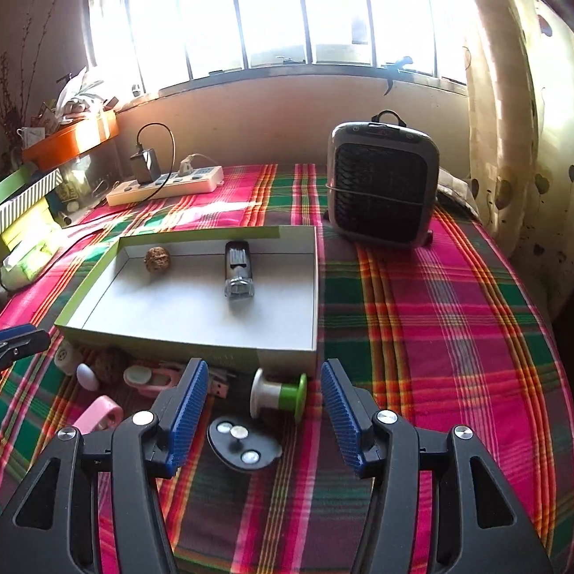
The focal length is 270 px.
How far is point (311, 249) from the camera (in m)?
0.280
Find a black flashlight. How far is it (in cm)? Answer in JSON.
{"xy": [239, 274], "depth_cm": 24.4}
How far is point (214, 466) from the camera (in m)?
0.149
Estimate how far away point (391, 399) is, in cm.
16.5
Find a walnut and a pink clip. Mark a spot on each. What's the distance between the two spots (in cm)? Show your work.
Walnut: at (157, 258), depth ≈ 27.6 cm
Pink clip: at (101, 413), depth ≈ 15.9 cm
Difference in the image plane ≈ 12.5 cm
Depth difference = 27.6 - 15.9 = 11.7 cm
Straight-line distance = √(difference in the image plane² + depth difference²) = √(12.5² + 11.7²) = 17.1 cm
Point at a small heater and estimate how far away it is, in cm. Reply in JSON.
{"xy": [383, 183], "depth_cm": 22.8}
